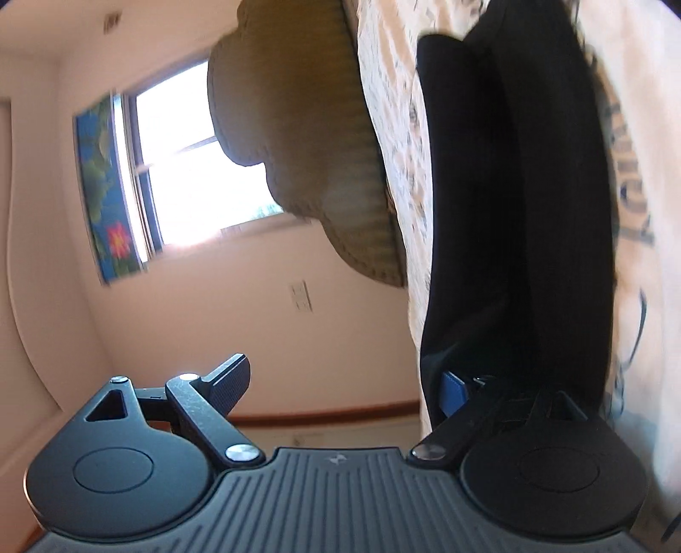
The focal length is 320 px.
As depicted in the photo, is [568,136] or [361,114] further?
[361,114]

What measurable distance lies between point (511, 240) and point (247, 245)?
1627mm

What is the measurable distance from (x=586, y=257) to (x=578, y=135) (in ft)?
0.117

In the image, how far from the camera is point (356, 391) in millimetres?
1814

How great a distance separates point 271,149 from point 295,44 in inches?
22.33

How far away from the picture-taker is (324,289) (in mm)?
1634

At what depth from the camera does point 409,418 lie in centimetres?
173.7

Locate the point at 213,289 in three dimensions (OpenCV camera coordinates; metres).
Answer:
(-0.704, 0.021, 1.711)

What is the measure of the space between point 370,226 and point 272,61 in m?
0.966

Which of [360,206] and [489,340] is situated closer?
[489,340]

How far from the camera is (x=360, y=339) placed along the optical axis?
1.701 metres

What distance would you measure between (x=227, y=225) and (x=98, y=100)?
1.392 m

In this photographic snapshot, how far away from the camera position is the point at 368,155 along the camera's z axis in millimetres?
1361

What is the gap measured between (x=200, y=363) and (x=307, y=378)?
709mm

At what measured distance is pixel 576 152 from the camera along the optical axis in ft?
0.210

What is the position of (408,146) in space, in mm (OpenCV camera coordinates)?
(84, -166, 349)

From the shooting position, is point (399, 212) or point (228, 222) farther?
point (228, 222)

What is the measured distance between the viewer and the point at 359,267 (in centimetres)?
153.2

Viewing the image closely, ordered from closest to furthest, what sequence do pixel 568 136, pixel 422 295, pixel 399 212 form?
pixel 568 136 < pixel 422 295 < pixel 399 212

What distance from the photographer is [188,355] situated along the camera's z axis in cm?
187.0

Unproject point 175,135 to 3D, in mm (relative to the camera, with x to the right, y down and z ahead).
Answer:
(-934, -863, 1504)

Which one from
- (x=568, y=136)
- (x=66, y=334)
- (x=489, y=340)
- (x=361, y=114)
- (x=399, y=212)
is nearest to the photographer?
(x=568, y=136)

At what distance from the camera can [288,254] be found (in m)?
1.603
